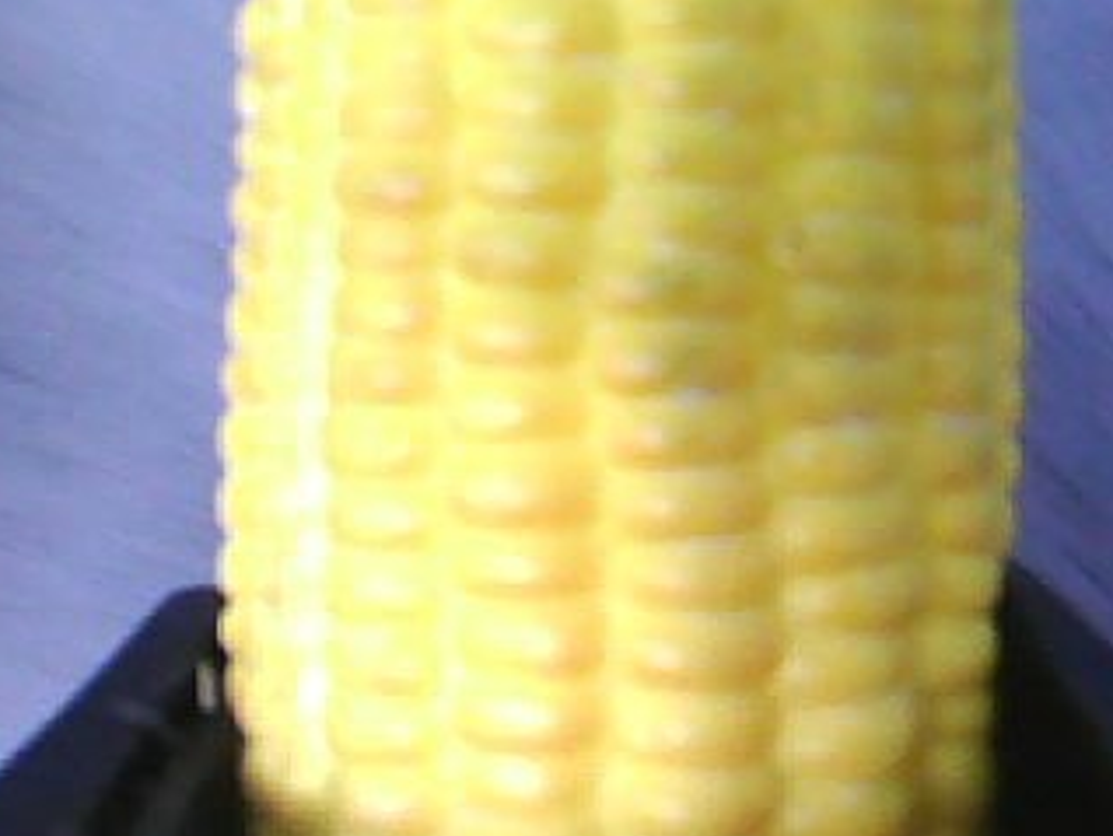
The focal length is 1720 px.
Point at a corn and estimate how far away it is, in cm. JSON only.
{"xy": [628, 309], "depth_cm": 8.5}
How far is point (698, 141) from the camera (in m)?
0.086
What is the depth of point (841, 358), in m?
0.088
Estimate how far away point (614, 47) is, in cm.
8.6
